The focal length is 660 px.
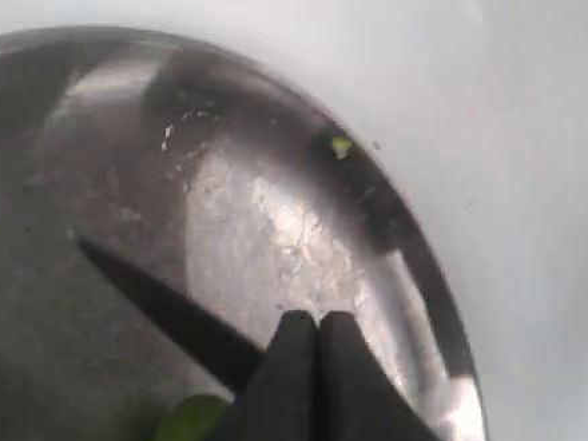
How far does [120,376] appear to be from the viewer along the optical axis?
16.4 centimetres

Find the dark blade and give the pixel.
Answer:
(163, 308)

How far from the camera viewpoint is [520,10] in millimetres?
430

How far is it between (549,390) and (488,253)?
84 millimetres

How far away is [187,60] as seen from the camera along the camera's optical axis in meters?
0.18

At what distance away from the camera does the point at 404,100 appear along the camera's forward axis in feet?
0.96

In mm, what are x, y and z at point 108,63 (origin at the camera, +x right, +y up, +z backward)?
(-47, 40, -166)

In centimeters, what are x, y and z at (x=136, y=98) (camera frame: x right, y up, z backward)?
(-4.2, 3.3, -17.6)

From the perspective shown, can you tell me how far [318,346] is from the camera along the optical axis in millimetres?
101

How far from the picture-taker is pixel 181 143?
0.618ft

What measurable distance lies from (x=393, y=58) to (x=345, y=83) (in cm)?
4.5

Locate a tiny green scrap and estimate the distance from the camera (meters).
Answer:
[341,143], 0.231 meters

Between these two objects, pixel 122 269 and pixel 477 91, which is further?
pixel 477 91

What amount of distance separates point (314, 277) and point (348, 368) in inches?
5.11

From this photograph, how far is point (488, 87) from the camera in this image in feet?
1.20

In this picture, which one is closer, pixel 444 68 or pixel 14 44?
pixel 14 44

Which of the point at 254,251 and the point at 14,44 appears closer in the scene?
the point at 14,44

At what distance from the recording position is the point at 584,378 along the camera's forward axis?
38.9 cm

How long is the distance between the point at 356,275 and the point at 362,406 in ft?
0.51
